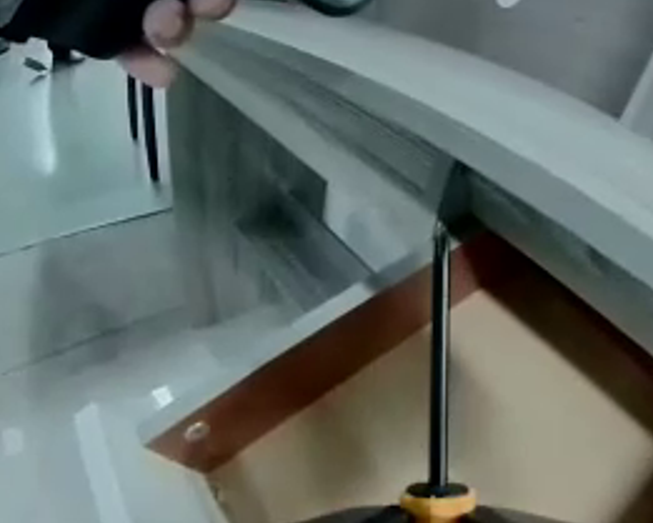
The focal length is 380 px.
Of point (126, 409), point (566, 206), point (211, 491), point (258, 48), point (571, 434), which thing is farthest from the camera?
point (126, 409)

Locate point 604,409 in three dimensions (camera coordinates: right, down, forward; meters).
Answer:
(0.152, 0.081, 0.161)

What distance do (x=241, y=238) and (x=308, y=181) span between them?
0.199 m

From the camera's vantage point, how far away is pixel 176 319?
1013 millimetres

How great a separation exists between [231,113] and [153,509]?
2.323ft

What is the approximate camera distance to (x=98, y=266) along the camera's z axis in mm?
853

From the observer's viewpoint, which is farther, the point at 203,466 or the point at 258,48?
the point at 258,48

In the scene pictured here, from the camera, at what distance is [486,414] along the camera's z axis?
18.0 centimetres

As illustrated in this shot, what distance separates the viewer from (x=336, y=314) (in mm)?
178

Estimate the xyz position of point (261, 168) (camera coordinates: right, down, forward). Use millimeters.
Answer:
(-139, -193, 826)

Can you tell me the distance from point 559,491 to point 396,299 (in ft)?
0.436

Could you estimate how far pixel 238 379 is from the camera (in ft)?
0.548

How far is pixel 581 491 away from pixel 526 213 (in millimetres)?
146

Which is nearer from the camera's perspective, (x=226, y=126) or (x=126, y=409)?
(x=226, y=126)

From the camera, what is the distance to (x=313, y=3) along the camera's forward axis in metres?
0.111

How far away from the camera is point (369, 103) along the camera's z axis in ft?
0.478

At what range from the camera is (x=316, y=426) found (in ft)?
0.656
